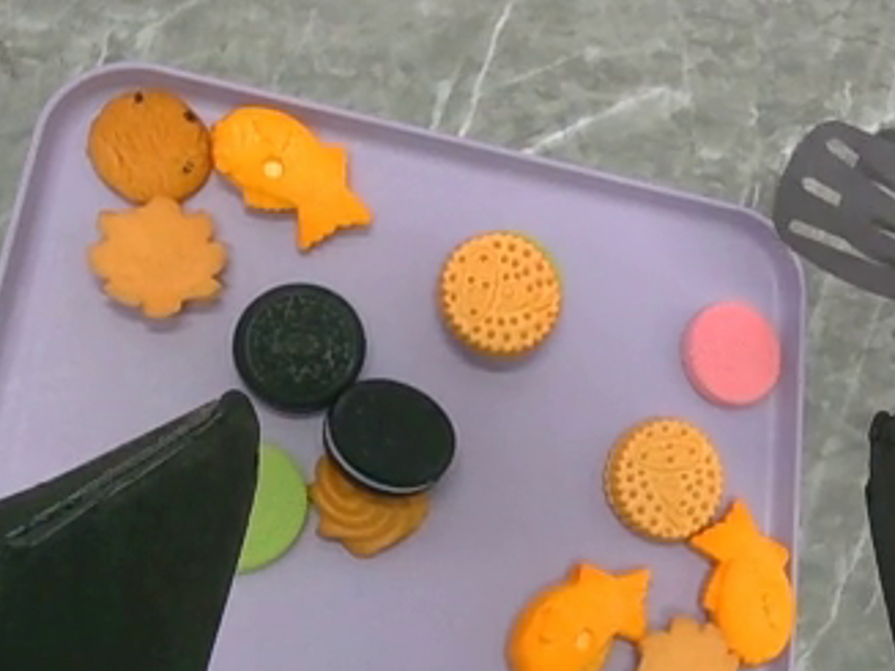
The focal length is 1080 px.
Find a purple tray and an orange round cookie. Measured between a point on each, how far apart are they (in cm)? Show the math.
Purple tray: pixel (340, 644), depth ≈ 36.9 cm
Orange round cookie: pixel (663, 472), depth ≈ 42.1 cm
Difference in the image plane ≈ 12.6 cm
Depth difference = 42.1 − 36.9 = 5.2 cm
Total distance = √(difference in the image plane² + depth difference²) = √(12.6² + 5.2²) = 13.6 cm
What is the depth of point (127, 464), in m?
0.116
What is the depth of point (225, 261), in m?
0.384
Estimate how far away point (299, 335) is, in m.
0.378
